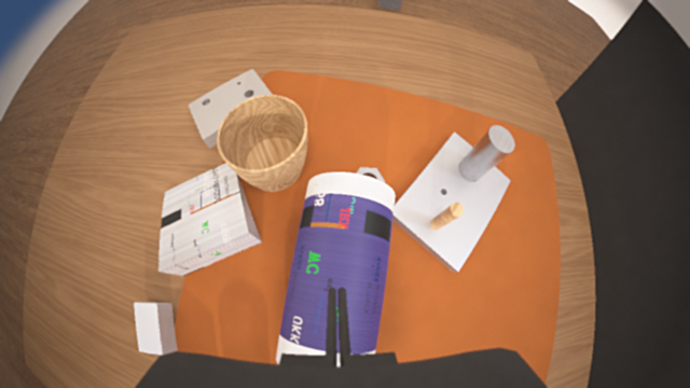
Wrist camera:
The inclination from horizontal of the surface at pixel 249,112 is 86 degrees.
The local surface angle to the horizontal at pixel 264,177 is 86 degrees.
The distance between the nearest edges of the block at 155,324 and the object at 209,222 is 3.0 centimeters.
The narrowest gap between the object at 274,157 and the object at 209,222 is 0.6 centimeters.
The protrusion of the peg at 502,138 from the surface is 6.1 centimeters.
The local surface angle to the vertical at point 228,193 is 65 degrees.
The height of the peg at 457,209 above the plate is 4.4 centimeters.
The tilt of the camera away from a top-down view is 21 degrees.
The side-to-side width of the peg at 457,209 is 1.1 centimeters.
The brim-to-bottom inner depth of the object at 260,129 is 5.3 centimeters.
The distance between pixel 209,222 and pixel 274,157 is 8.6 centimeters.
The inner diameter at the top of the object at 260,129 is 6.8 centimeters.
